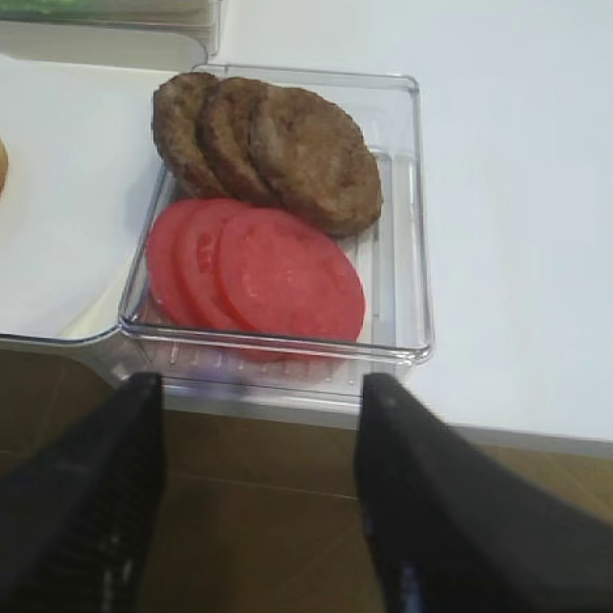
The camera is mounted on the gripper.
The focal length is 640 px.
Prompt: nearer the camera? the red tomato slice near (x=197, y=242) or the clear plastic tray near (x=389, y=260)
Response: the red tomato slice

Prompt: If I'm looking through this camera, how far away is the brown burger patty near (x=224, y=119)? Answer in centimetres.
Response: about 33.0 cm

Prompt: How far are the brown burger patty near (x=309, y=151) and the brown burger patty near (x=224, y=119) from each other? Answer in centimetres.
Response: about 4.8 cm

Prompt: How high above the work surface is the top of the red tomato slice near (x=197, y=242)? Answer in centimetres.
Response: about 4.9 cm

